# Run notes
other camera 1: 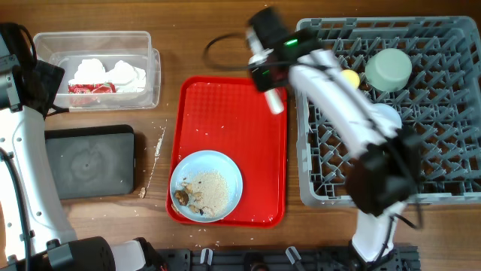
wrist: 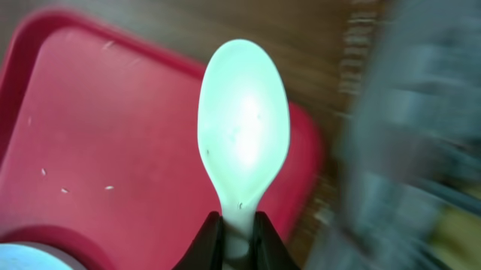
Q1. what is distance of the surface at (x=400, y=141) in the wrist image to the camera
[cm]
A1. It's about 15.1 cm away.

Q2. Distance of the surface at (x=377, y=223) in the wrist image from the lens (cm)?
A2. 15.7 cm.

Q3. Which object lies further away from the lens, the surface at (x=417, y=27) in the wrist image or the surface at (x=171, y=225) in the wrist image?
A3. The surface at (x=171, y=225) in the wrist image, it's more distant.

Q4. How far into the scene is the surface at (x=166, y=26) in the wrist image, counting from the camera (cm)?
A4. Close to 23.2 cm.

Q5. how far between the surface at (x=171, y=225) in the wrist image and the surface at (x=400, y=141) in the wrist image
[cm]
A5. approx 21.5 cm

